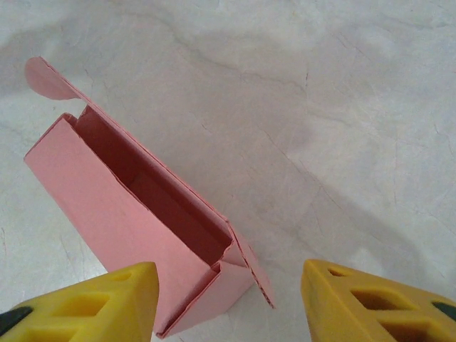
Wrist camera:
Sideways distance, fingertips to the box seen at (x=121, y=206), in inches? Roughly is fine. 2 inches to the left, approximately.
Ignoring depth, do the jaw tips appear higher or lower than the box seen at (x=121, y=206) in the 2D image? In the 2D image, the jaw tips appear lower than the box seen at (x=121, y=206).
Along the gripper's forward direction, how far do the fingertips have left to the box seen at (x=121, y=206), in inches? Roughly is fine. Looks like 2 inches.
